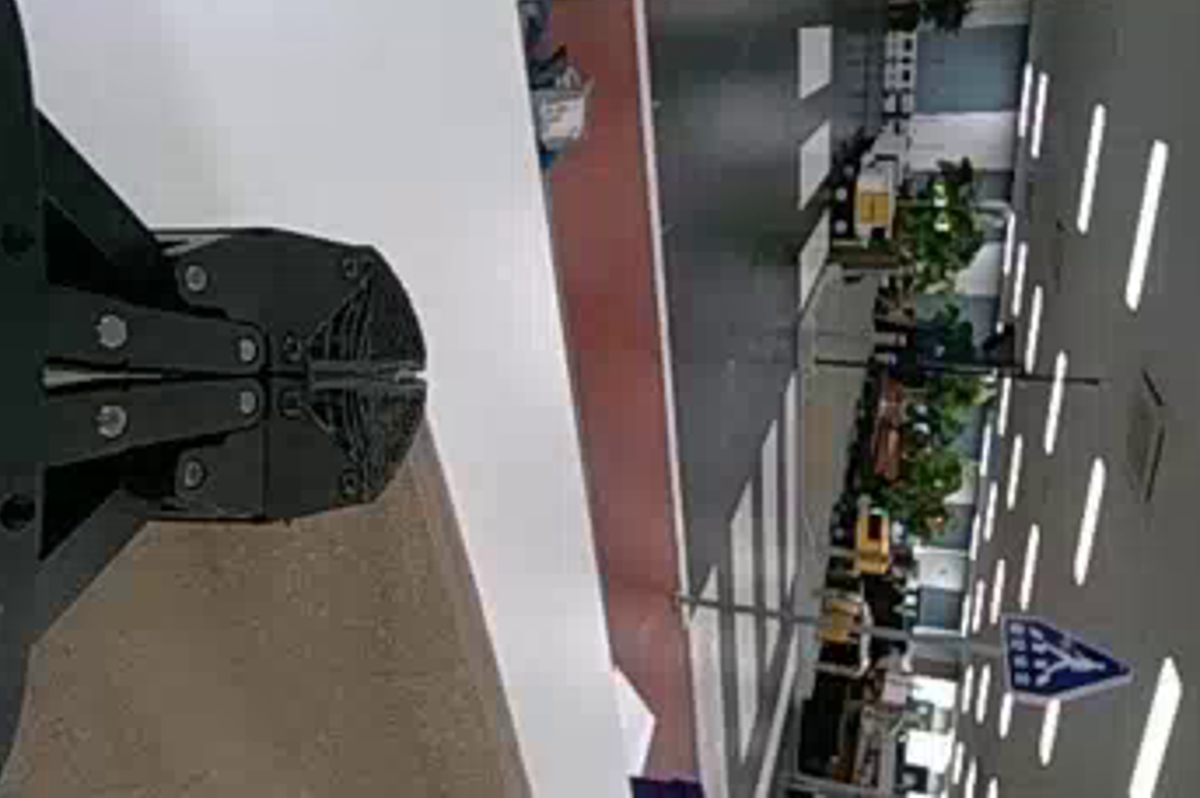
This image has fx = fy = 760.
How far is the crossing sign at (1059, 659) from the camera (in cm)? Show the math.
Physical span ~ 47.3 cm
Endpoints: (1005, 659), (1117, 659)
Span in the image = 1117 - 1005 = 112 px
Depth = focal length * physical span / span in the image = 760 * 47.3 / 112 = 321.0 cm
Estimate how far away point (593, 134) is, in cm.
262.9
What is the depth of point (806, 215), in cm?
707.2
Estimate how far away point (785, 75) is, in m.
5.683
